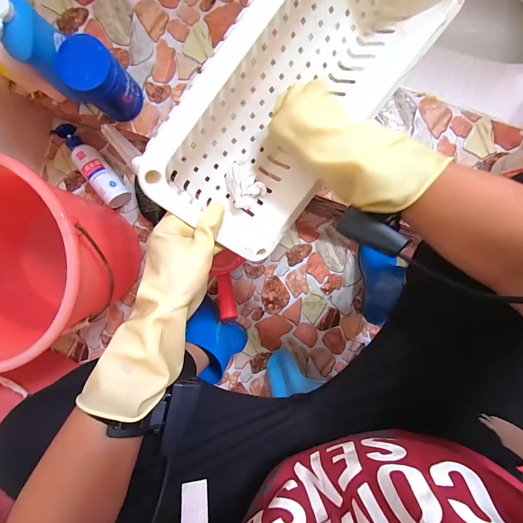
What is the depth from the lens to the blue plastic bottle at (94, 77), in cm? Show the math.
Opposite edges: (62, 42), (135, 118)
True span parallel to the image plane ≈ 19.4 cm
Apparent span = √((135 − 62)² + (118 − 42)²) = 105 px
Focal length ≈ 280 px
Depth = focal length × true span ÷ apparent span = 280 × 19.4 ÷ 105 = 51.7 cm
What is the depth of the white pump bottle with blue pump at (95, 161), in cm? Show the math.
Opposite edges: (59, 124), (124, 206)
True span parallel to the image plane ≈ 25.5 cm
Apparent span = √((124 − 59)² + (206 − 124)²) = 105 px
Depth = focal length × true span ÷ apparent span = 280 × 25.5 ÷ 105 = 68.0 cm
